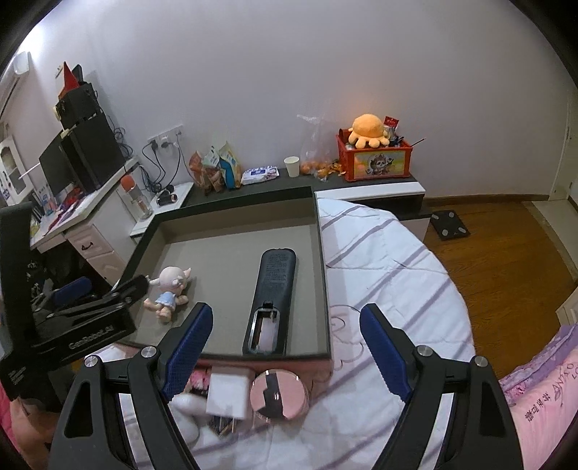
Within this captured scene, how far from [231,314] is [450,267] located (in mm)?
1154

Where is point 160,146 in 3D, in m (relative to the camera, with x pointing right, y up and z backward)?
(-0.673, 0.478, -0.978)

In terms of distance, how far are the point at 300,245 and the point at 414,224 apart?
83.4 cm

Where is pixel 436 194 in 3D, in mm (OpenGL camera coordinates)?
(962, 280, -1210)

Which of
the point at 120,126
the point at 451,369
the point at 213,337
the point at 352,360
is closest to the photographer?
the point at 451,369

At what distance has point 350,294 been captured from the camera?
0.230 m

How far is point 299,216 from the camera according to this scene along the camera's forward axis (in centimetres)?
32.3

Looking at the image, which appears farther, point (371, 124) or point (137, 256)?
point (371, 124)

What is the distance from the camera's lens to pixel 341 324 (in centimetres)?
20.8

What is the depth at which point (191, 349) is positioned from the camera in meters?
0.080

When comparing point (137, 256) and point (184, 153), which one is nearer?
point (137, 256)

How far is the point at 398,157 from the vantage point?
83.9cm

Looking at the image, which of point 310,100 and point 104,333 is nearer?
point 104,333

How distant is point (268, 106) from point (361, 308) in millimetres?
969

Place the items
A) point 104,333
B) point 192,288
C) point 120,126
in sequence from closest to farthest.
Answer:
point 104,333
point 192,288
point 120,126

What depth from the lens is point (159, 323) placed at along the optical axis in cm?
23.7

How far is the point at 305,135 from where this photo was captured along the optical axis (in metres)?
0.944

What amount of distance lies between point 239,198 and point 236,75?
825 millimetres

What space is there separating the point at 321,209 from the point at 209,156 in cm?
85.6

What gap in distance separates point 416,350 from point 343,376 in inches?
5.18

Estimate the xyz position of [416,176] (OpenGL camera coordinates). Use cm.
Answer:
(74.7, 35.4, -112.9)

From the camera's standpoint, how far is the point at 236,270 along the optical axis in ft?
0.924

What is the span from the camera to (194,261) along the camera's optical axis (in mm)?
307
